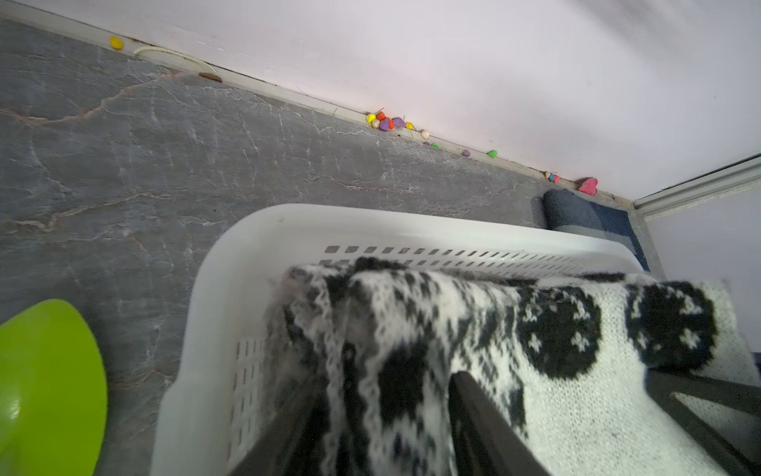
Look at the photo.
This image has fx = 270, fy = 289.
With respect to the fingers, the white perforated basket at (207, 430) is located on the left.
